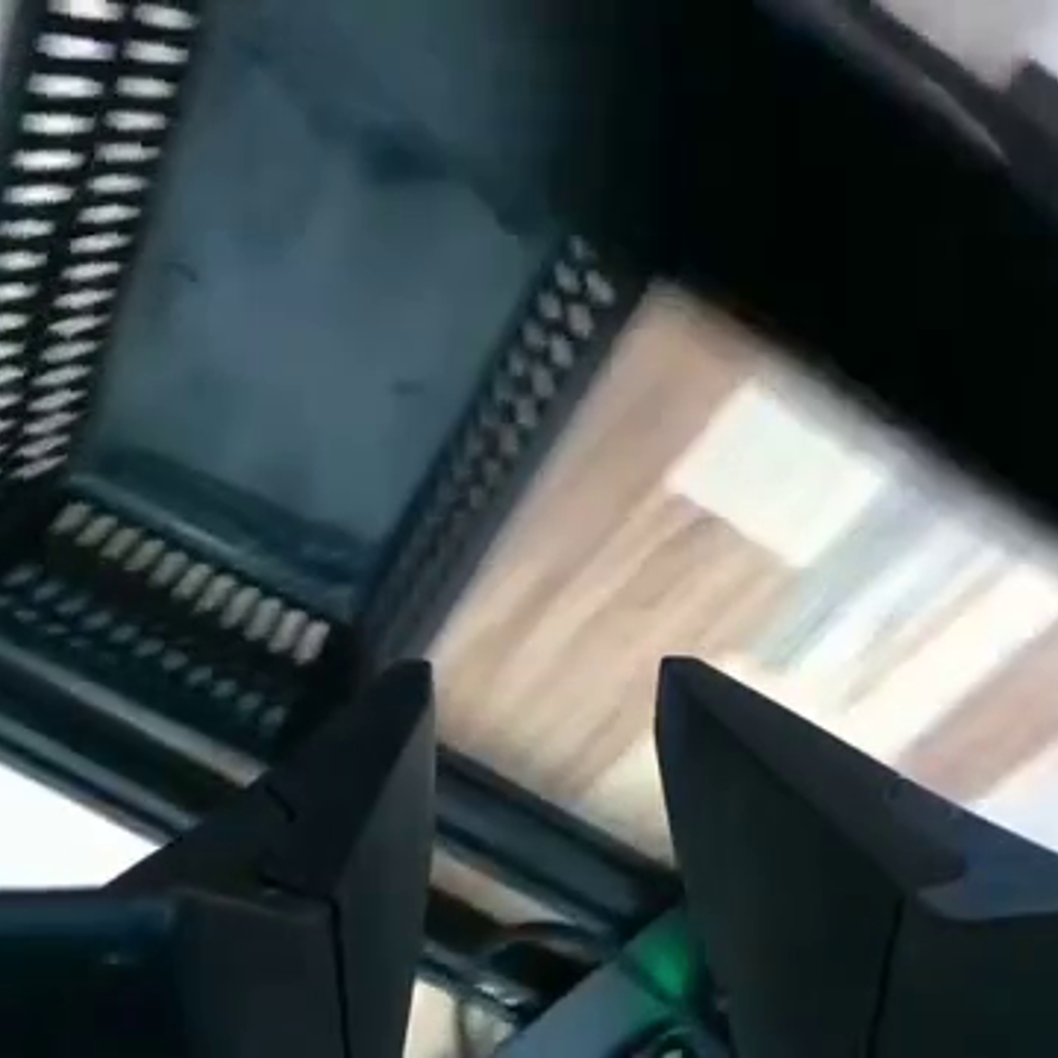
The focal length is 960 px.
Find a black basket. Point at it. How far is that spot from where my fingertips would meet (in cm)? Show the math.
Where the fingertips would meet: pixel (543, 705), depth ≈ 11.0 cm
Black basket: pixel (280, 327), depth ≈ 22.6 cm
Forward = object depth - fingertip depth = 22.6 - 11.0 = 11.6 cm
Right of the fingertips ≈ -5.2 cm
Down from the fingertips ≈ -6.9 cm
Distance = √(forward² + right² + down²) = √(11.6² + (-5.2)² + (-6.9)²) = 14.5 cm
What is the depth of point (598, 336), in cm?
18.2
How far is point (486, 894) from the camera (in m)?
0.308
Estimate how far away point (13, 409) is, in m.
0.213
